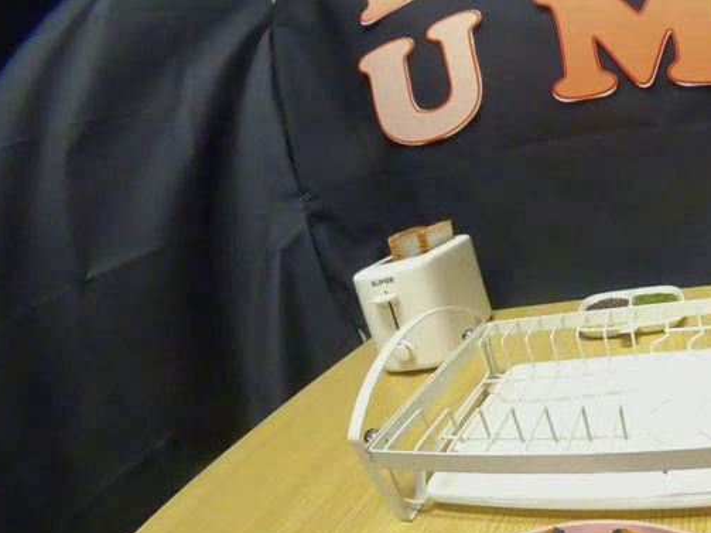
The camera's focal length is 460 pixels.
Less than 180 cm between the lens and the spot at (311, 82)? Yep
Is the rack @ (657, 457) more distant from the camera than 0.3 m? Nope
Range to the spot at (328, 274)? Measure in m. Roughly 1.109 m.
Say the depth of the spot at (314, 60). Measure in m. 1.012 m or so.
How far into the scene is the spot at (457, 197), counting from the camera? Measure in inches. About 35.0 in from the camera.
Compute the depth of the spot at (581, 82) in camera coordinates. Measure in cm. About 68.1 cm from the camera.
